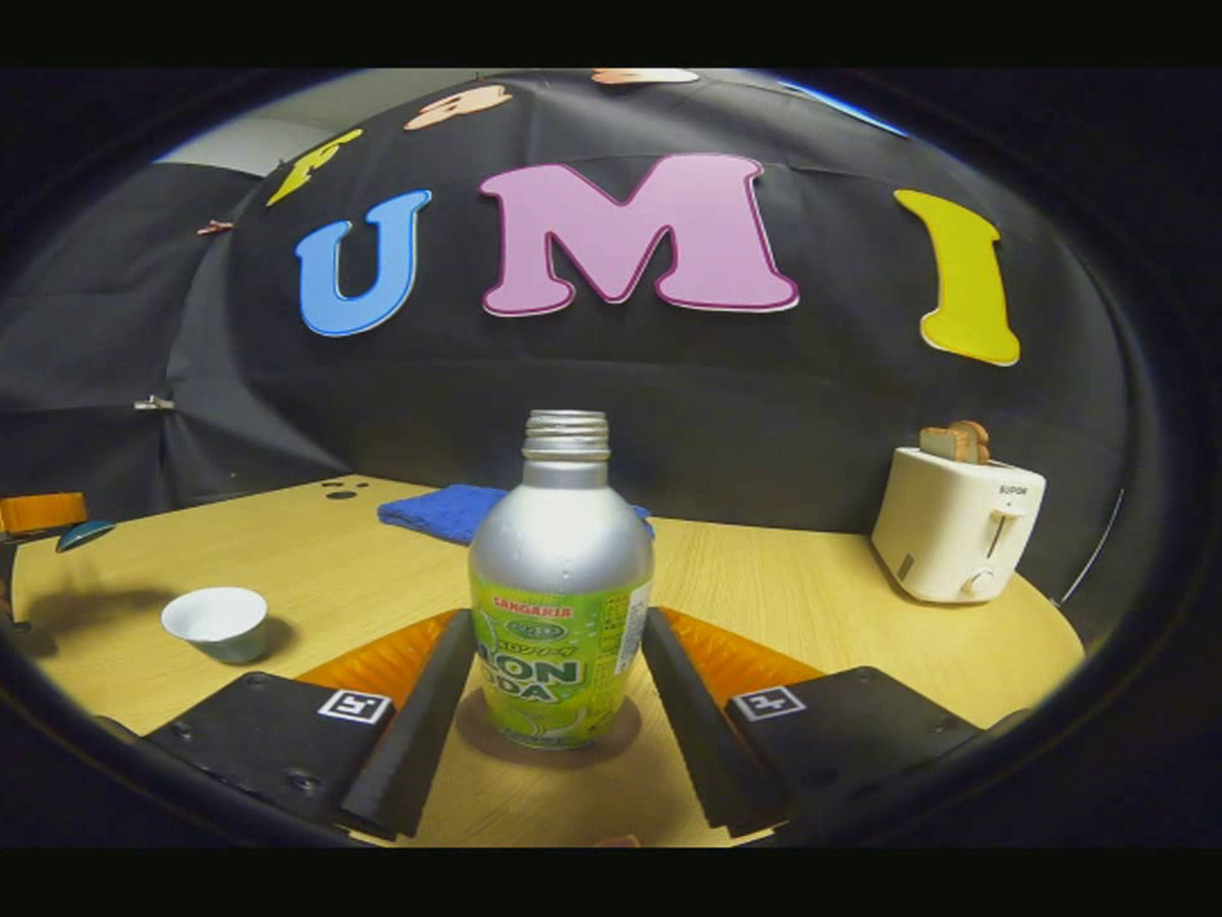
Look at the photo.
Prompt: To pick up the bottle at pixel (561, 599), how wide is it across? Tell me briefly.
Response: The bottle at pixel (561, 599) is approximately 59 mm in width.

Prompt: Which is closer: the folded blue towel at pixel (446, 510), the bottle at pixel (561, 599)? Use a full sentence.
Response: Between the bottle at pixel (561, 599) and the folded blue towel at pixel (446, 510), the nearer to the camera turns out to be the bottle.

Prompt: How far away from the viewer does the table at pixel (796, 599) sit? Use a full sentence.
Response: From the viewpoint of this photo, the table at pixel (796, 599) is 275 mm away.

